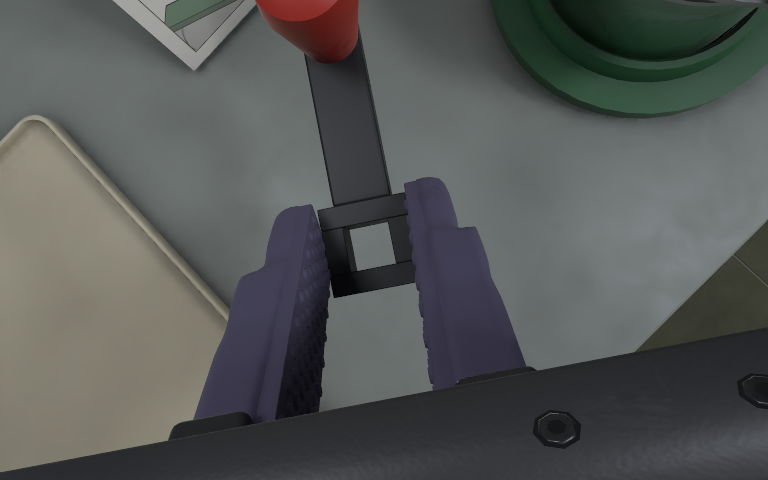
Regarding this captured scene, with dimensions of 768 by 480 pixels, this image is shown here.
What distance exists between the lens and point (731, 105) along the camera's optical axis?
1.024ft

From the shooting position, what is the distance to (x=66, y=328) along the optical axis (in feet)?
1.123

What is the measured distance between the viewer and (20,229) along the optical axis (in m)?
0.347

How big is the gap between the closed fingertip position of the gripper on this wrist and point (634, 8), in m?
0.182

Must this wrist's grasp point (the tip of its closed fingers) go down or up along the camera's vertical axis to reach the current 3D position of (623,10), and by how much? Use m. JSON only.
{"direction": "up", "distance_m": 0.101}

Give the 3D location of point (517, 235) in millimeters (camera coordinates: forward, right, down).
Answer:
(321, 77, -3)

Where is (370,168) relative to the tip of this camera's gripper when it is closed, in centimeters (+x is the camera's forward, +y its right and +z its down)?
(-0.1, 0.1, -1.5)

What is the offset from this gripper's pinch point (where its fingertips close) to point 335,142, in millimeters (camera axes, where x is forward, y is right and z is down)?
(0, -8, -22)

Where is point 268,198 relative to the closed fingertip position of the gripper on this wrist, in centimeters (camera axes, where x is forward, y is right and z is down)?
(18.4, -6.5, -2.1)

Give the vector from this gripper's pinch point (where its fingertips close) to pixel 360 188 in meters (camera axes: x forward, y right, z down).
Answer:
(-0.001, -0.002, -0.010)

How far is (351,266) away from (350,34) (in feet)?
0.195

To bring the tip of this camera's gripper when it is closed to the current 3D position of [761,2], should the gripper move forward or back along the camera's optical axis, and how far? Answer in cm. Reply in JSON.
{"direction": "forward", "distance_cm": 2.7}

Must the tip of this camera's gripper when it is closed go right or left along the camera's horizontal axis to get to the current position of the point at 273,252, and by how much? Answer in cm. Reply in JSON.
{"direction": "left", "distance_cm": 2.1}

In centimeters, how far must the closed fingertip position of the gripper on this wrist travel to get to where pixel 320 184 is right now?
18.6

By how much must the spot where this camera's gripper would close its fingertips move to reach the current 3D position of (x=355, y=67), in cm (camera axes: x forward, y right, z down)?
(0.0, -0.3, -4.3)

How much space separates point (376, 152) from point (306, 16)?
4.3 centimetres

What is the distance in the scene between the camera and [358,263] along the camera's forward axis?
0.330 meters

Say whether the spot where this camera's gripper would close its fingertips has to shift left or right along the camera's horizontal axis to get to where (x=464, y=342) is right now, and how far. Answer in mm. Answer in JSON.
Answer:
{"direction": "right", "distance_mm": 18}

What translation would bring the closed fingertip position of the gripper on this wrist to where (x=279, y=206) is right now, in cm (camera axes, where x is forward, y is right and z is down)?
(18.3, -5.8, -1.6)
